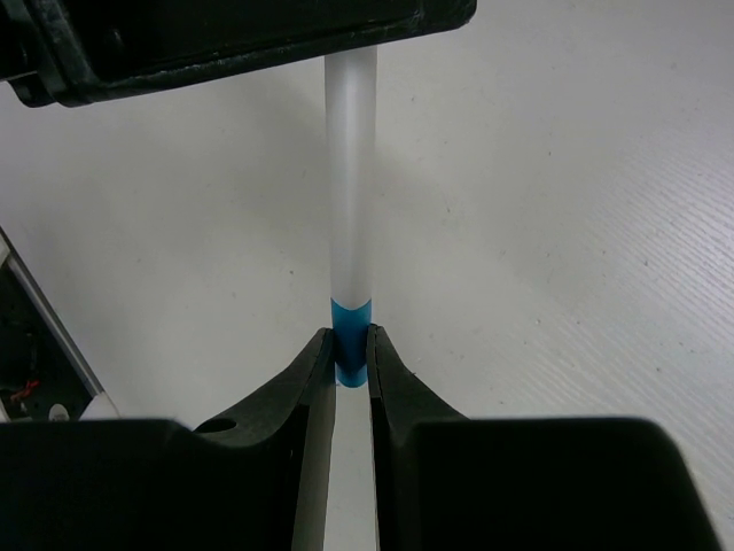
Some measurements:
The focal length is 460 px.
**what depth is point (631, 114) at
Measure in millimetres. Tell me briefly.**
About 247 millimeters.

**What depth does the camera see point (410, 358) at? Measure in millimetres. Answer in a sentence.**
Point (410, 358) sits about 294 millimeters away.

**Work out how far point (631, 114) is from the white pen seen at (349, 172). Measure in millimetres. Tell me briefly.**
approx 205 millimeters

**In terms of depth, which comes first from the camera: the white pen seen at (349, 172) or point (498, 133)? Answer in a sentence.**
It's the white pen seen at (349, 172).

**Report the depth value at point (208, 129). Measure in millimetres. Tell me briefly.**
375 millimeters or so.

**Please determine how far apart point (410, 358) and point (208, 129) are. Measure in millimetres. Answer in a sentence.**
They're about 252 millimeters apart.

